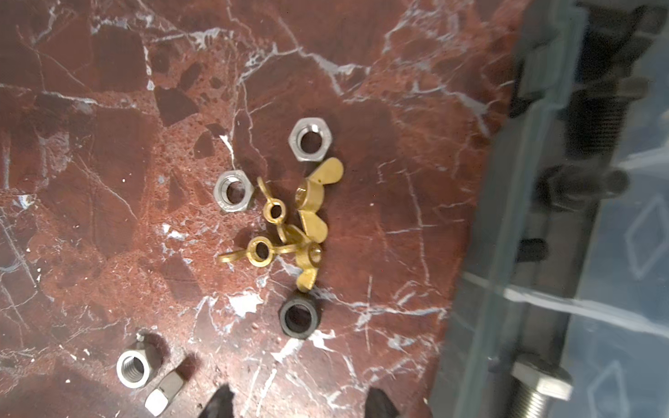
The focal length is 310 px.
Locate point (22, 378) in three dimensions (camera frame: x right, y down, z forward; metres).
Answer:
(-0.226, 0.115, 0.191)

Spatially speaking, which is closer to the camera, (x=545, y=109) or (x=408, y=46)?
(x=545, y=109)

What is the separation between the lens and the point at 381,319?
0.193 meters

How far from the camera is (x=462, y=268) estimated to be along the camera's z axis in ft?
0.629

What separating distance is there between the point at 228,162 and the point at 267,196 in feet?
0.126

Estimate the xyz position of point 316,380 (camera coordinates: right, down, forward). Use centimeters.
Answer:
(-1.2, 10.3, 19.2)

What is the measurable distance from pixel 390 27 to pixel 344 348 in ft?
0.609

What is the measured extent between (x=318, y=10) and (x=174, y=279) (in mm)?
185

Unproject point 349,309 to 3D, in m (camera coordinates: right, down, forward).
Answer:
(0.008, 0.059, 0.193)

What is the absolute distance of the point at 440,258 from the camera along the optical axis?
0.195m

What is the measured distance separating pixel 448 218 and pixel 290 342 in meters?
0.121

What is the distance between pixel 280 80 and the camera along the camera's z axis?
19.7 cm

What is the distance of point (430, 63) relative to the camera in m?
0.197

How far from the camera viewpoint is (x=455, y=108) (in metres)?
0.197

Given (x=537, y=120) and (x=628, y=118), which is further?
(x=628, y=118)

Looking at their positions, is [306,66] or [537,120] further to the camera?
[306,66]

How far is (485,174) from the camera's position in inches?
7.54

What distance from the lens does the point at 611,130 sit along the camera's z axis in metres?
0.181

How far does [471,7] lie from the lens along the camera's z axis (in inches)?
7.80

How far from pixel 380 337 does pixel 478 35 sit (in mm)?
177

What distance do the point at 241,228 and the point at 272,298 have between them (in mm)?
47
